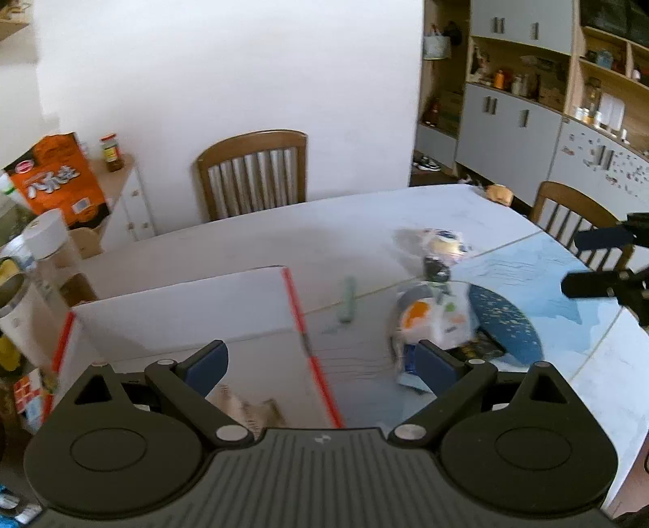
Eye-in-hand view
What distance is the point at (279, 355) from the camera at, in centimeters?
35.9 cm
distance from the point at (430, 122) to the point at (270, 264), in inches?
115.0 in
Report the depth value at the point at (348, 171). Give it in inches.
53.6 in
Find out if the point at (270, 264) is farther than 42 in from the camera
no
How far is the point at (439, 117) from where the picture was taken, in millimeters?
2541 mm
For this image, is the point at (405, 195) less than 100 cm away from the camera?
yes
